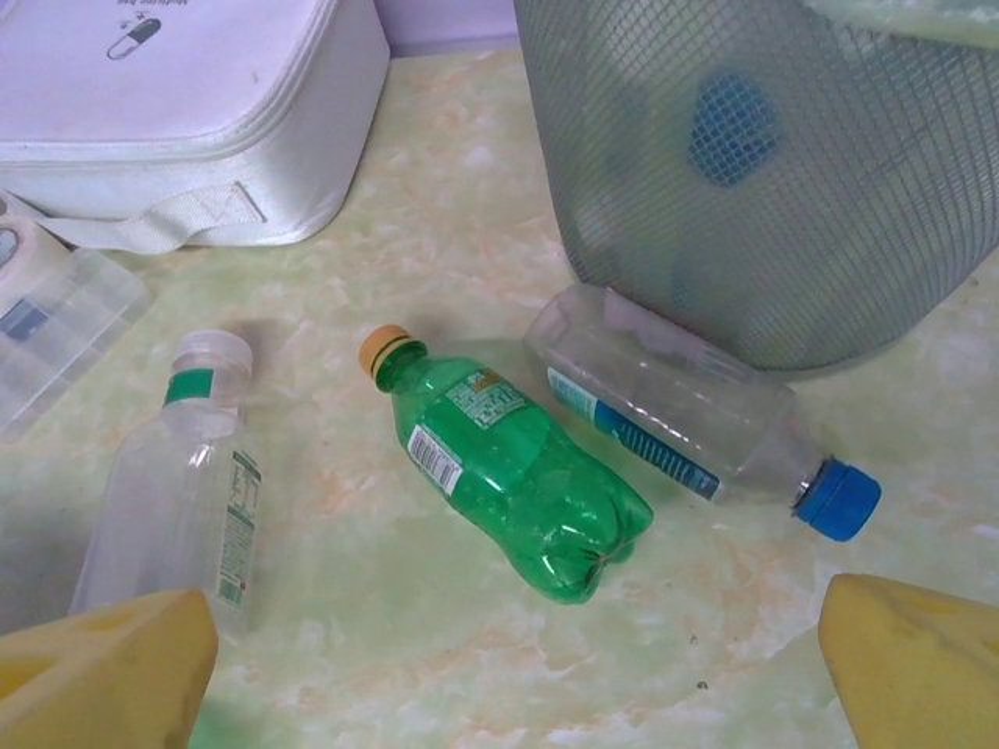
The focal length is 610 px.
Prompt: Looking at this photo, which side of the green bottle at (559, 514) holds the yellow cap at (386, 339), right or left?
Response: left

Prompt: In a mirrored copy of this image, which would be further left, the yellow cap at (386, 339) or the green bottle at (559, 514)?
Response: the green bottle

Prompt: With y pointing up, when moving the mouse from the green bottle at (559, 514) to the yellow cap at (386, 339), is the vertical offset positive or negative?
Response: positive

